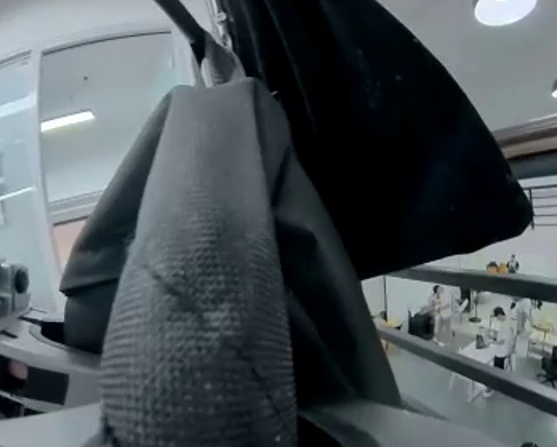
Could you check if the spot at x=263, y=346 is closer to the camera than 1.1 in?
no
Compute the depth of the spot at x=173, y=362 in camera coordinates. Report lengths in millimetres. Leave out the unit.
49
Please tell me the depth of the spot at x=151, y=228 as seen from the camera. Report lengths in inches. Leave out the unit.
2.7
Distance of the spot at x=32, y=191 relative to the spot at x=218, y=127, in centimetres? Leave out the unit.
158.6
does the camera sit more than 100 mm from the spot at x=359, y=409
no
